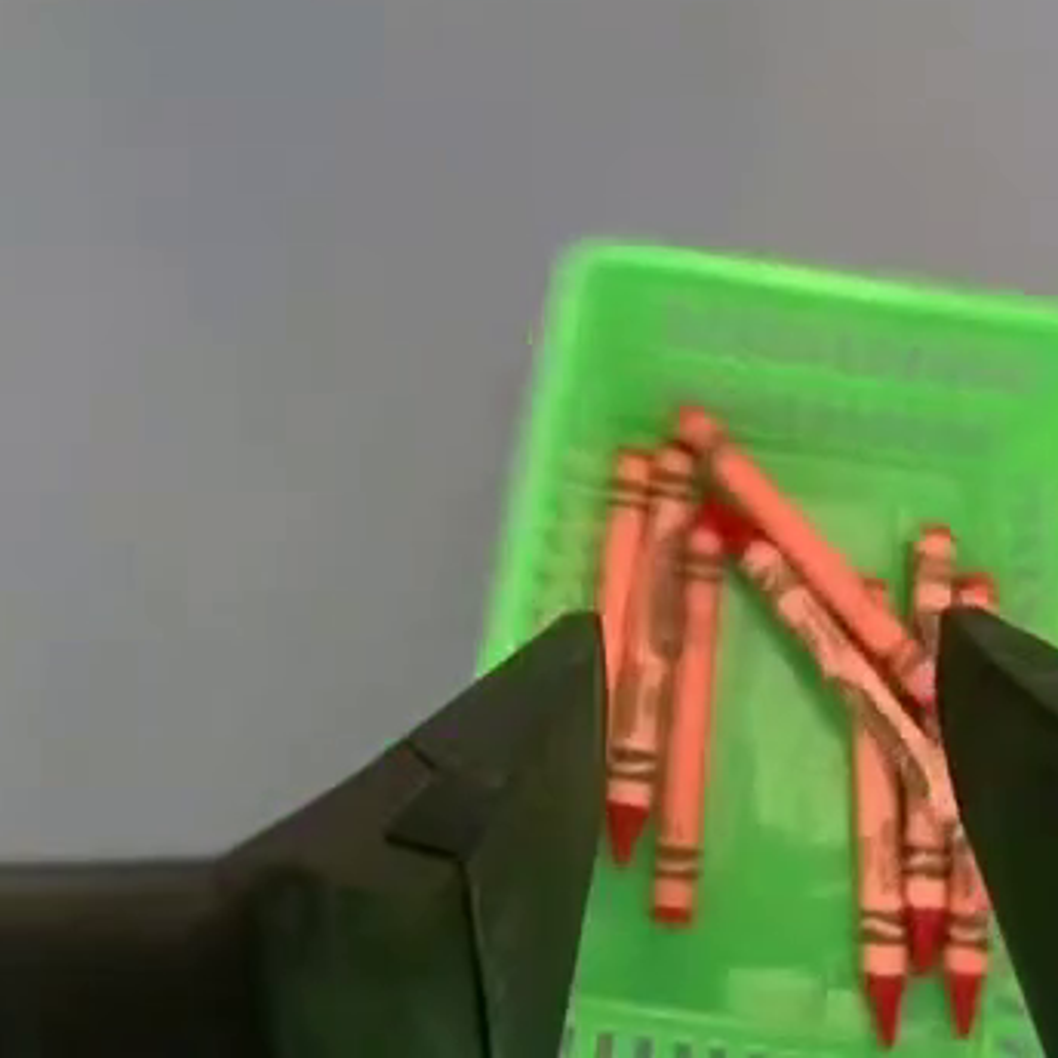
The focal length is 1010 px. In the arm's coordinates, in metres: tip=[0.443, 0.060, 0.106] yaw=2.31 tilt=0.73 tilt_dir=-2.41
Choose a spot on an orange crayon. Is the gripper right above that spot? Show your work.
Orange crayon: pixel (684, 785)
Going straight down, the gripper lands at: (724, 776)
Gap right in the picture ≈ -0.009 m
Gap up in the picture ≈ -0.003 m
Picture right, in the arm's axes = (cos(yaw), sin(yaw)) = (cos(2.31), sin(2.31)) = (-0.674, 0.739)
Picture up, in the arm's axes = (-sin(yaw), cos(yaw)) = (-0.739, -0.674)
Move = gap right × picture right + gap up × picture up = -0.009 × (-0.674, 0.739) + (-0.003) × (-0.739, -0.674) = (0.008, -0.005) m
Goal = tip + move = (0.443, 0.060) + (0.008, -0.005) = (0.451, 0.055) m
Distance to move = √(0.008² + (-0.005)²) = 0.009 m
Lined up (within 0.02 m)? 0.009 < 0.02, so yes
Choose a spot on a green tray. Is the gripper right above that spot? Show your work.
Green tray: pixel (930, 401)
Going straight down, the gripper lands at: (724, 776)
Gap right in the picture ≈ 0.043 m
Gap up in the picture ≈ 0.074 m
Picture right, in the arm's axes = (cos(yaw), sin(yaw)) = (cos(2.31), sin(2.31)) = (-0.674, 0.739)
Picture up, in the arm's axes = (-sin(yaw), cos(yaw)) = (-0.739, -0.674)
Move = gap right × picture right + gap up × picture up = 0.043 × (-0.674, 0.739) + 0.074 × (-0.739, -0.674) = (-0.084, -0.018) m
Goal = tip + move = (0.443, 0.060) + (-0.084, -0.018) = (0.359, 0.042) m
Distance to move = √((-0.084)² + (-0.018)²) = 0.086 m
Lined up (within 0.02 m)? 0.086 ≥ 0.02, so no
